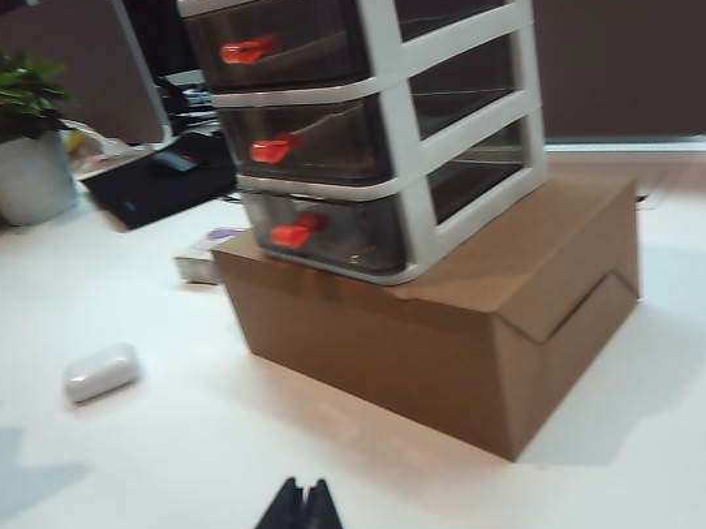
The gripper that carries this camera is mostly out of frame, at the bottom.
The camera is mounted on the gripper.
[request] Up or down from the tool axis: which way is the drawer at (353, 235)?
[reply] It's down.
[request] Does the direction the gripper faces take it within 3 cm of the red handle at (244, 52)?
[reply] nope
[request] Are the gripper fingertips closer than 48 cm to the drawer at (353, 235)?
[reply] yep
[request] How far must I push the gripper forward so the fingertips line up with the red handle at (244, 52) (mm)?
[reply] About 257 mm along the axis.
